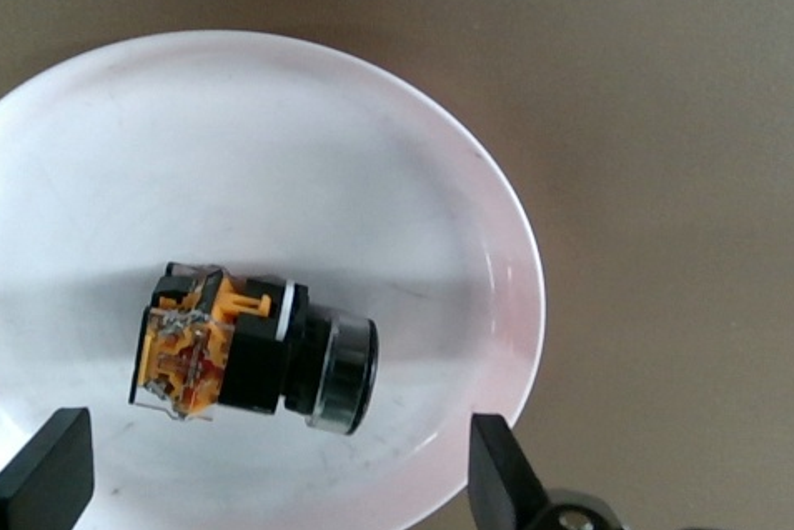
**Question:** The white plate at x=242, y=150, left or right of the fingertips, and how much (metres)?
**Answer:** 0.013 left

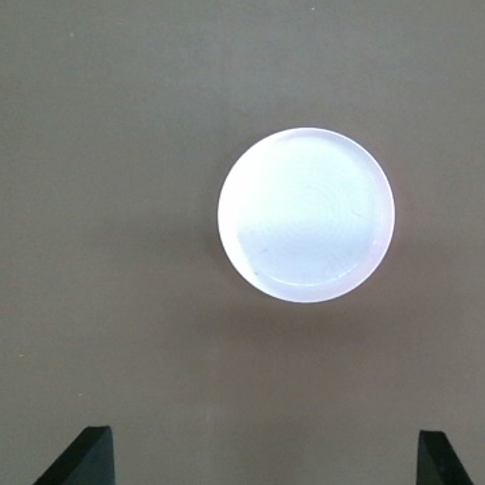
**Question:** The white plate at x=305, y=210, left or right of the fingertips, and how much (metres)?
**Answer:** 0.016 right

